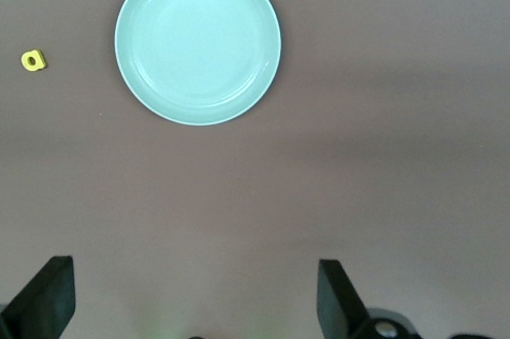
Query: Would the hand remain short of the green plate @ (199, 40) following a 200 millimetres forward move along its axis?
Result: Yes.
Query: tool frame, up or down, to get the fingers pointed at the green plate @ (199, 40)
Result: Up.
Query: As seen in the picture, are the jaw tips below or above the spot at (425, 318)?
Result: Above.
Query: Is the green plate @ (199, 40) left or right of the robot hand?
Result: Left.
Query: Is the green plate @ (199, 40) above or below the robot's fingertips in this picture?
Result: Above.
